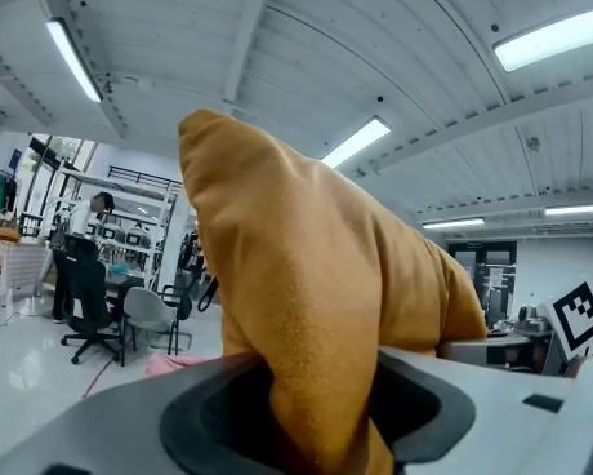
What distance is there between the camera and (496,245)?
131.92 inches

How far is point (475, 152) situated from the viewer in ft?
5.568

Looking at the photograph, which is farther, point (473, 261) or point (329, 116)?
point (473, 261)

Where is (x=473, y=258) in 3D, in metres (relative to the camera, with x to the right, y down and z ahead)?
(4.532, 0.456, 3.799)

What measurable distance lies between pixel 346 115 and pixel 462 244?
4.708 metres

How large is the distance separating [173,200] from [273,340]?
11.734 feet

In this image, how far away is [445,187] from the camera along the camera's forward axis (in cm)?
261.1

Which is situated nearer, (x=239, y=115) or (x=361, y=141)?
(x=361, y=141)

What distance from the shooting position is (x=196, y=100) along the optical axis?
2.022m

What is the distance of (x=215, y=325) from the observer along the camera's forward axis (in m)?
2.919

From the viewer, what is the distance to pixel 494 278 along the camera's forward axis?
3.271 meters

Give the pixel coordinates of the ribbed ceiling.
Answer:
(334, 34)

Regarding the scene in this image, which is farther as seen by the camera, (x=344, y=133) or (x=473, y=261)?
(x=473, y=261)

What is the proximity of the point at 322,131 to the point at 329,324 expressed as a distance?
8.518 feet

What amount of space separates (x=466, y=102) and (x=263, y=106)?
2066 mm

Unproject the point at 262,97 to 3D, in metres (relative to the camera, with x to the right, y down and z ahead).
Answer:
(-0.396, -1.520, 1.905)

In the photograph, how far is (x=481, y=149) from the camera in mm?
1600

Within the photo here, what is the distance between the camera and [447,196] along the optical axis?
2830mm
